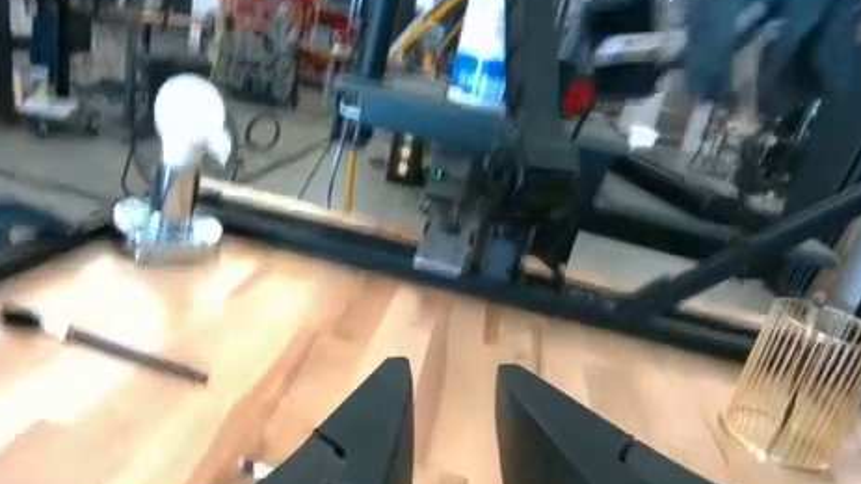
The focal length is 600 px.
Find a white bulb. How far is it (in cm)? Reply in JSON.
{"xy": [188, 103], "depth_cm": 50.7}
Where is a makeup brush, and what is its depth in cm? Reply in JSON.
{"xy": [19, 317], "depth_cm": 40.0}
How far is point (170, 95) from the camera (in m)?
0.51
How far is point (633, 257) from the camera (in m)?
0.86
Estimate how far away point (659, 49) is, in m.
0.32
